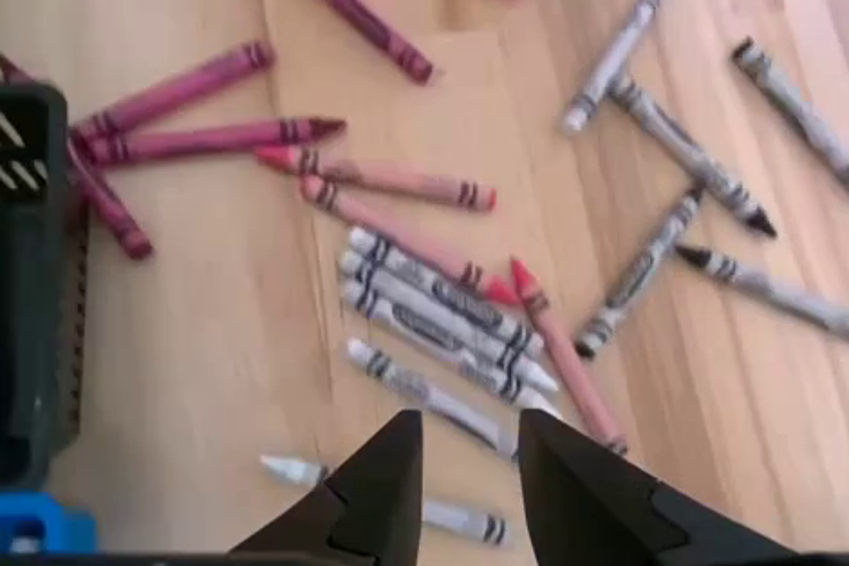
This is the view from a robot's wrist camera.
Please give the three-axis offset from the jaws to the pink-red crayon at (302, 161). Go 6 cm left, 4 cm up and 13 cm forward.
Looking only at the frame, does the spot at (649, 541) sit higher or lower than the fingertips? The spot at (649, 541) is lower in the frame.
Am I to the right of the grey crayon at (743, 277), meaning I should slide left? Nope
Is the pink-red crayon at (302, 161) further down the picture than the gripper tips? Nope.
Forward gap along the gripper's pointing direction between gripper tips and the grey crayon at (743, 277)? Something like 13 cm.
